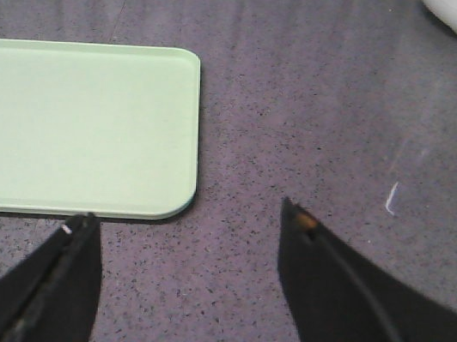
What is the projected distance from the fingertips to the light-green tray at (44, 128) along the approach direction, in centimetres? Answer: 28.5 centimetres
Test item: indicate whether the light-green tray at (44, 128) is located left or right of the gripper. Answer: Left
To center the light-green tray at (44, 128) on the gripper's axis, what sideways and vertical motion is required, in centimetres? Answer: Left 13.6 centimetres / down 7.5 centimetres
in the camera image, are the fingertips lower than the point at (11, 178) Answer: Yes
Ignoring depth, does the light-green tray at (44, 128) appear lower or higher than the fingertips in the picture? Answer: Higher
